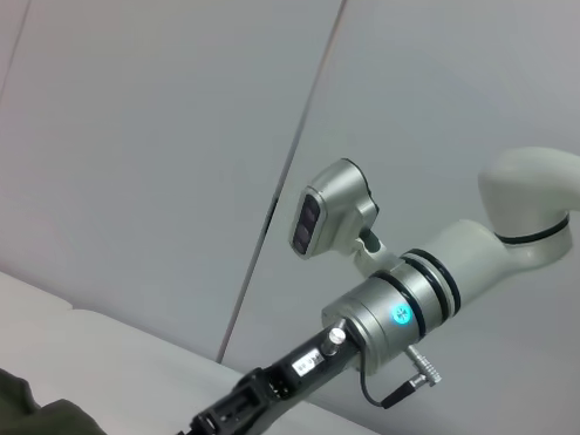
(1) What distance separates the surface at <45, 376> from the camera (m)? Roughly is fine.
Solution: 0.60m
(2) What's the z-distance of the surface at <505, 324> from the camera (m)? Roughly is fine.
Solution: 0.78m
(3) How far from the camera would you say the surface at <543, 305> is (m)? Roughly is fine.
Solution: 0.77m
(4) please estimate depth for the surface at <141, 225>
(in m) Roughly is fine.
Solution: 0.87m
(5) Distance, the surface at <45, 376> to the surface at <543, 305> (m)? Roughly is fine.
Solution: 0.51m
(6) I want to know how far the surface at <312, 142> is from the camera. (in m) Roughly is fine.
Solution: 0.83m
(7) The surface at <248, 301> is how far from the camera (m)? Roughly is fine.
Solution: 0.84m
